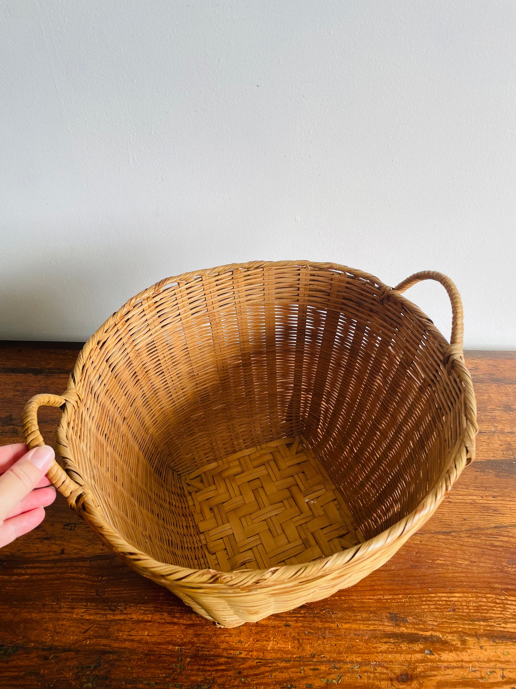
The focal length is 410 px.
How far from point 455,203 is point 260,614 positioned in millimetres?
701

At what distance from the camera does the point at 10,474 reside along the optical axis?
37 centimetres

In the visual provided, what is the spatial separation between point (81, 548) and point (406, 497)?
1.65ft

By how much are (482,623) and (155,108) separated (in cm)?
88

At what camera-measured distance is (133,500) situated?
1.93ft

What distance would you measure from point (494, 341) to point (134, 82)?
0.91 m

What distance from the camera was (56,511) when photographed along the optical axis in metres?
0.67

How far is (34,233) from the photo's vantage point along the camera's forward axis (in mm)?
733

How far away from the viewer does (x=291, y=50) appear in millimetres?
542

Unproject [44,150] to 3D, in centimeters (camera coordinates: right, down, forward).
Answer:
(-33, -30, 63)

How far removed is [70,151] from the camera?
2.07 feet

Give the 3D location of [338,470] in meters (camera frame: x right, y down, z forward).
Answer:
(0.15, 0.23, 0.74)

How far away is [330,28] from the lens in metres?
0.52

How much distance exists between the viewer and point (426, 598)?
23.8 inches

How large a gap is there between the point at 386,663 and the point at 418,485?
242 millimetres

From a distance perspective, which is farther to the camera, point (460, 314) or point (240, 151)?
point (240, 151)

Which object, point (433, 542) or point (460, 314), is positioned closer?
point (460, 314)

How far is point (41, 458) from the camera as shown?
387 mm

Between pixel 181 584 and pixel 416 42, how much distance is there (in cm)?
70

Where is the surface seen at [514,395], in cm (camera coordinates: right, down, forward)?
(54, 11, 85)
